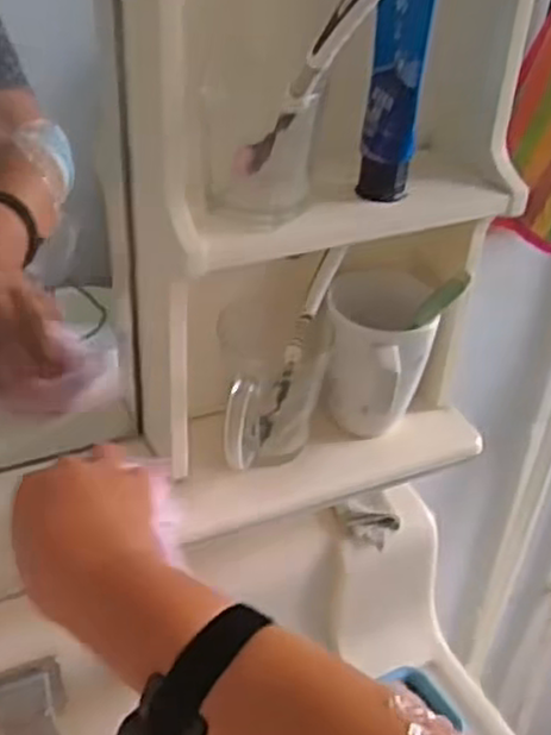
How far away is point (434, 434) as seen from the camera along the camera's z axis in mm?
660

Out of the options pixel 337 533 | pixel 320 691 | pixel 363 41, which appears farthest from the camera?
pixel 337 533

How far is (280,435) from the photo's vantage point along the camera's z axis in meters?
0.624

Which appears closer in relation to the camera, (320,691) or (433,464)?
(320,691)

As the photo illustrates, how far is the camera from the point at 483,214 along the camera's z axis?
1.886ft

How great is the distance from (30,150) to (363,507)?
479mm

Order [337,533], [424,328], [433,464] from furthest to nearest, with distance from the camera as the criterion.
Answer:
[337,533] > [433,464] > [424,328]

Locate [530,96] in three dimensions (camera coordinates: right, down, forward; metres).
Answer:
(0.176, -0.188, 0.607)

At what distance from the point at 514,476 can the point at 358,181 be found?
475mm

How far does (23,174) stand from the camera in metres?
0.818

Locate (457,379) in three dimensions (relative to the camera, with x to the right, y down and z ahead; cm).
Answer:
(17.7, 1.2, 84.2)

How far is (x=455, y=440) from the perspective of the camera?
664 millimetres

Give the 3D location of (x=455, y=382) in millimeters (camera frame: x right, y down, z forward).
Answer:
(175, 15, 842)

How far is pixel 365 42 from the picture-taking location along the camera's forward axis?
0.523m

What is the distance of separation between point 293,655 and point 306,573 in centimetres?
36.7

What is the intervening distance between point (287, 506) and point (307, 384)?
0.294 ft

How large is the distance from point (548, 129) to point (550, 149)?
0.047ft

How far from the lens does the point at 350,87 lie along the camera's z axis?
0.536 meters

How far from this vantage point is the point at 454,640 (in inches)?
40.92

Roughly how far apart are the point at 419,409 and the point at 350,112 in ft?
0.835

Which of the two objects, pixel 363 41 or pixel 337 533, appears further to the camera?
pixel 337 533

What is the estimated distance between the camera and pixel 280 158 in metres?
0.512

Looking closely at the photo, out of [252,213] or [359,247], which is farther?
[359,247]
